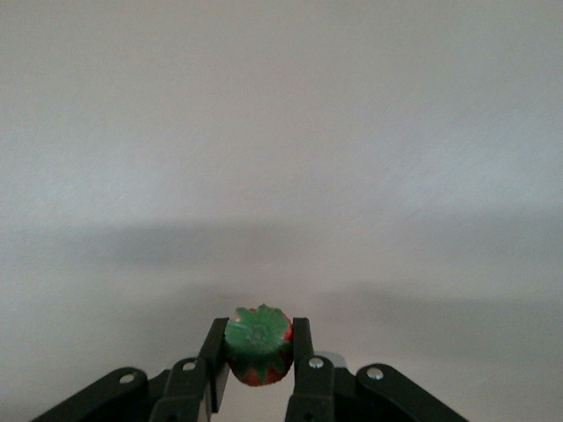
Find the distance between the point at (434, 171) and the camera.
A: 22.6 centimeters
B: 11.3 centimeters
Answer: A
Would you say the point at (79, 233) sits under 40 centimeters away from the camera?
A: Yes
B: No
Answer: A
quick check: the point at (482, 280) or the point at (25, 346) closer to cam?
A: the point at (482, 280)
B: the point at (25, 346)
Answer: A
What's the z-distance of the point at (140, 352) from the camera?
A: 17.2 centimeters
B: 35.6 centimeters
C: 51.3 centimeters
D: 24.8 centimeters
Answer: D
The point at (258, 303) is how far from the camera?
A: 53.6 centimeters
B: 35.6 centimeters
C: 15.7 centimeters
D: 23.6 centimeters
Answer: D
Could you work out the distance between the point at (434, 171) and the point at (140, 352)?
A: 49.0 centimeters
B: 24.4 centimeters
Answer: B
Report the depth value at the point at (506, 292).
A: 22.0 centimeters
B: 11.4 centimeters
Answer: A
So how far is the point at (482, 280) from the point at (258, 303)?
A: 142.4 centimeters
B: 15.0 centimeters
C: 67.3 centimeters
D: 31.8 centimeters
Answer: B
